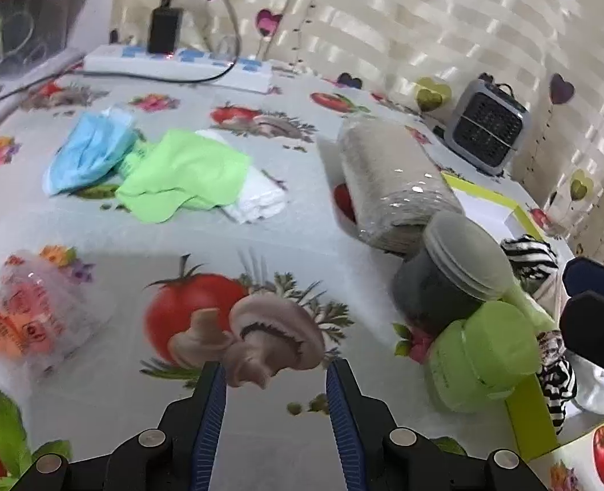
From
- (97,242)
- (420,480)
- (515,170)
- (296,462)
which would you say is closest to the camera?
(420,480)

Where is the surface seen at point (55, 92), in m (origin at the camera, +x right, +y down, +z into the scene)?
(-0.282, -0.190, 0.311)

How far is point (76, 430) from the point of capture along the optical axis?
0.118m

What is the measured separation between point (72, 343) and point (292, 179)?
0.217 meters

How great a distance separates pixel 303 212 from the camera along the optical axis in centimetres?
27.3

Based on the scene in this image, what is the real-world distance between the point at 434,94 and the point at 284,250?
0.518 meters

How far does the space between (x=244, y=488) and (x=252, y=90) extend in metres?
0.434

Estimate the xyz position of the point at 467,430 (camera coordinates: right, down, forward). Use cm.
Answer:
(10.7, 11.2, 18.1)

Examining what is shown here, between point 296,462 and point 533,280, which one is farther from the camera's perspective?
point 533,280

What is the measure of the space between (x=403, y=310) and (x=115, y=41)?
1.960ft

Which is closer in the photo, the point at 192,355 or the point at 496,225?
the point at 192,355

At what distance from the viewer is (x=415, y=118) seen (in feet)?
1.916

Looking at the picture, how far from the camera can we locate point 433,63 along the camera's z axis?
534mm

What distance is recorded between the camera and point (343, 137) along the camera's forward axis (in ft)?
1.014

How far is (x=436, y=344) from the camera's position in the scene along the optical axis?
0.641ft

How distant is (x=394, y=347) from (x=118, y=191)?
21.4cm

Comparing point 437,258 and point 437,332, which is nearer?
point 437,258

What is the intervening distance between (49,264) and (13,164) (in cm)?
13.1

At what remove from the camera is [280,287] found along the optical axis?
21.3 centimetres

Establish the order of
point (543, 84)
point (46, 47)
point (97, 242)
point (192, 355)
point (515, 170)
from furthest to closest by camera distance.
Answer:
point (515, 170) > point (543, 84) > point (46, 47) > point (97, 242) > point (192, 355)

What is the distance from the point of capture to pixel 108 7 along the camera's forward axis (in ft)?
1.378

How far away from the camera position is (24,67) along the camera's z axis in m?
0.340

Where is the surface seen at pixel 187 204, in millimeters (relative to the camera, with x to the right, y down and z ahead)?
(-78, -29, 232)
